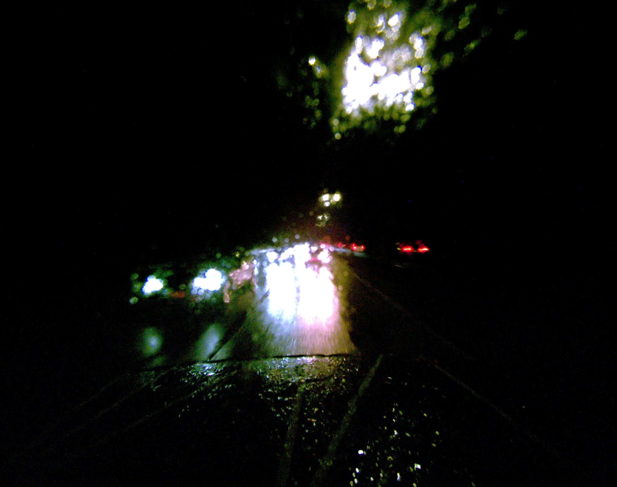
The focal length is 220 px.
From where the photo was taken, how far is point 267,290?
8.07 meters

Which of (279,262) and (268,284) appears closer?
(268,284)

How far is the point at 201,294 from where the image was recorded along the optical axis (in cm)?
523

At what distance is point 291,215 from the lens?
63846mm

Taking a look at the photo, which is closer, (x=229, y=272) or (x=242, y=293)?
(x=229, y=272)

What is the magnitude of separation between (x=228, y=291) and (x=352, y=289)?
4160 millimetres

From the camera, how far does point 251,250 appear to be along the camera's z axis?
48792 mm

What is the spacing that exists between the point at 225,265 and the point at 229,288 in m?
0.85

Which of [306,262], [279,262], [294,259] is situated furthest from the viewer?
[294,259]

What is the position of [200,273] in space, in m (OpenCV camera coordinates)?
(-3.04, 0.75, 6.04)

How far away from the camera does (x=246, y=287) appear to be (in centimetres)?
847

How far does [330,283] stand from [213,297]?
4.91 meters

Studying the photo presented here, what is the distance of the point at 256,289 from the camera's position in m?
8.43

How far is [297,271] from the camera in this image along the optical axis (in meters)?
13.1

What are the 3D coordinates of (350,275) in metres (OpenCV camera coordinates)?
(2.04, 1.49, 10.93)

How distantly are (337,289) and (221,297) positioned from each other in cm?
393

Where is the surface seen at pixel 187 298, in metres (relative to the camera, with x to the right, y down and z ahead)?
(-2.87, 1.23, 5.09)

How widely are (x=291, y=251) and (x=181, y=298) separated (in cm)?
1674

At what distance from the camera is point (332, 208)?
41.2 meters

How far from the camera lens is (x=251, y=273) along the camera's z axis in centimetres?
875

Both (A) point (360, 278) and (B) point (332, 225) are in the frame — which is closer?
(A) point (360, 278)

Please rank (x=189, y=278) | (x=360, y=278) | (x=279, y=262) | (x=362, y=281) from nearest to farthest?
1. (x=189, y=278)
2. (x=362, y=281)
3. (x=360, y=278)
4. (x=279, y=262)

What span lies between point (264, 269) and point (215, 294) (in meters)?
9.67
